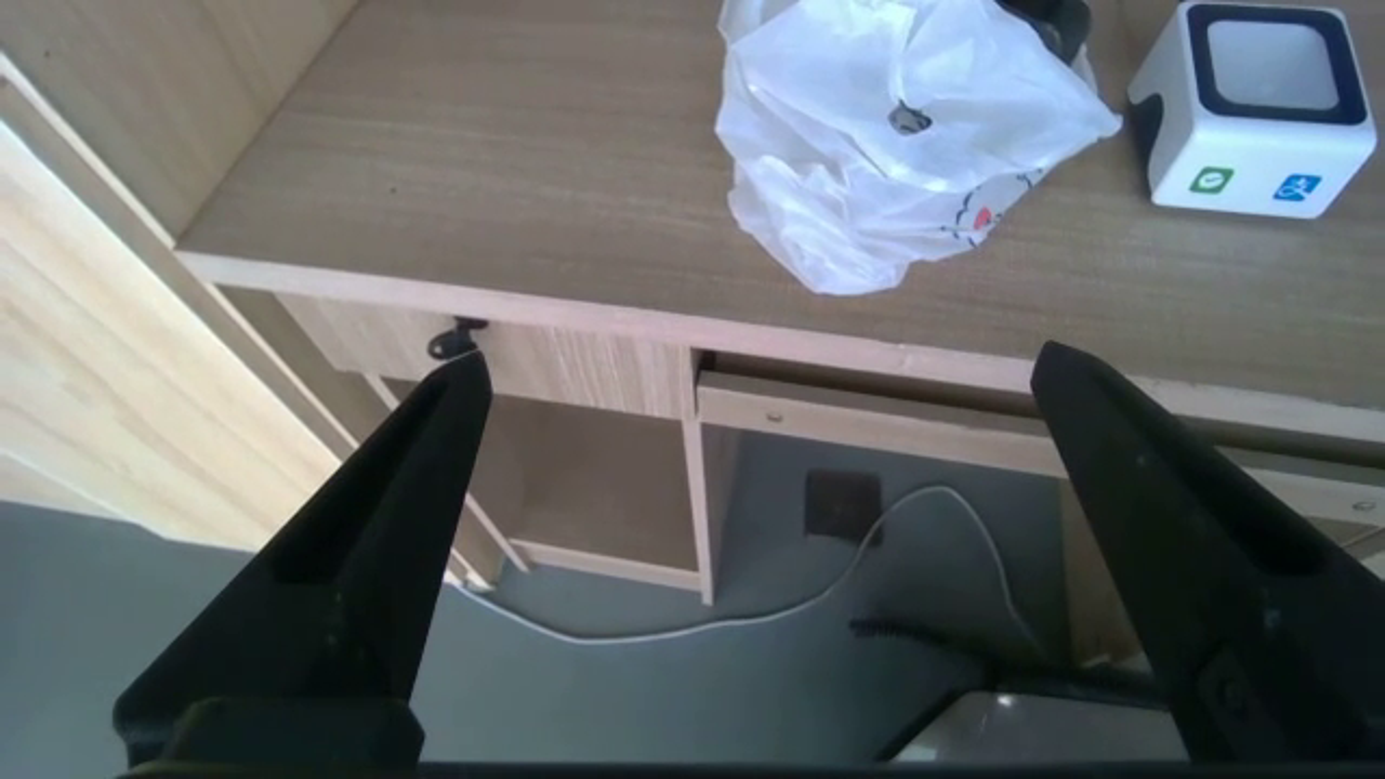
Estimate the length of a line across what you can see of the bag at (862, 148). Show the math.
Real size: about 18.1 cm
Opposite edges: (723, 148), (1085, 148)
Apparent size = 1085 - 723 = 362 px
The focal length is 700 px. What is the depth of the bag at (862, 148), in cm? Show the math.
Depth = focal length * real size / apparent size = 700 * 18.1 / 362 = 35.0 cm
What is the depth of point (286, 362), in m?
0.542
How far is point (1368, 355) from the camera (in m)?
0.370
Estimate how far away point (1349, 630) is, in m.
0.071
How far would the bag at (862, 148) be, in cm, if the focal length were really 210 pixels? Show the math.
Depth = focal length * real size / apparent size = 210 * 18.1 / 362 = 10.5 cm
